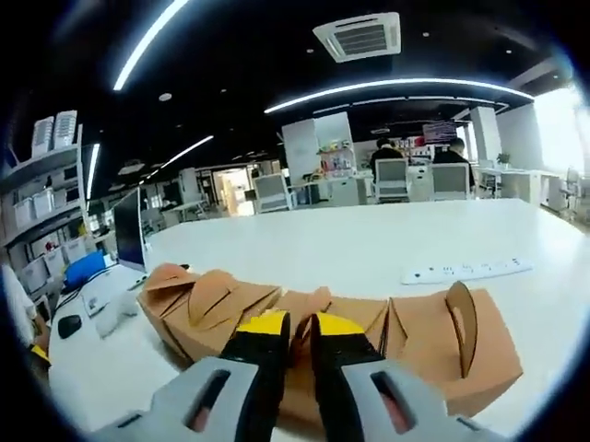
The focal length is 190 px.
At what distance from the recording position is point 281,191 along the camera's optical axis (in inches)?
103.89

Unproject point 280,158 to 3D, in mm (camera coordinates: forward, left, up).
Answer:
(4925, 494, 1691)

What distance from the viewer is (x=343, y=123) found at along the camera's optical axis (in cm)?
356.0

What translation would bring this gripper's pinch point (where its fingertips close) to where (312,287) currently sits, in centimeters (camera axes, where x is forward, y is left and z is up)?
(19.7, -1.2, -5.8)

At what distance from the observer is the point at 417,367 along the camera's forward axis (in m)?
0.070

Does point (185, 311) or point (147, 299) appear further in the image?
point (147, 299)

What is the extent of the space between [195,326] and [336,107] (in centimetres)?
516.9

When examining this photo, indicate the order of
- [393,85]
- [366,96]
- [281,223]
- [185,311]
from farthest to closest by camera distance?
[366,96] > [393,85] > [281,223] > [185,311]

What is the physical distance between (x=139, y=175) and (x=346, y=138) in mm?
5528

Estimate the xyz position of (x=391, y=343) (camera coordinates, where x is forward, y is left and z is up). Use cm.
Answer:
(9.8, -6.0, -7.9)

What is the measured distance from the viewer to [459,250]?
0.308 meters

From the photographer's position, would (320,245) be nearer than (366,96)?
Yes

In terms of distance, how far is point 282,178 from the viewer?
2603 millimetres

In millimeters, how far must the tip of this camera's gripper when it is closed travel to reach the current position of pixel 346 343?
53

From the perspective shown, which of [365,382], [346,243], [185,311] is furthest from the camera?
[346,243]

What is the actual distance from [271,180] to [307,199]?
1.806m

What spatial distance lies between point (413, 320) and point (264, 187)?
2685 mm

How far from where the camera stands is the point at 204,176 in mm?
4705

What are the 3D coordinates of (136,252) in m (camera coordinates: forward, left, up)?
(0.437, 0.499, -0.092)

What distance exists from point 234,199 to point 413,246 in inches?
192.08

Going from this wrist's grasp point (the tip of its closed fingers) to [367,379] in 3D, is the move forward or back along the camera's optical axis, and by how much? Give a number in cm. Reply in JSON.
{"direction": "back", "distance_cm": 8.1}

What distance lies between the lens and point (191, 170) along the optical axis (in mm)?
4600

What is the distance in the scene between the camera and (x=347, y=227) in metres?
0.610

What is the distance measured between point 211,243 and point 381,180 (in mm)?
2249

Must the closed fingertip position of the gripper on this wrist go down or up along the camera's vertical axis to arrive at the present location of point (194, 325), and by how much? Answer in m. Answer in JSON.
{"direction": "down", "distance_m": 0.038}

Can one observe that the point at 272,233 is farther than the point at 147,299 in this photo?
Yes

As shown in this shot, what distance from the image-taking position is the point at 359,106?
4.240 m
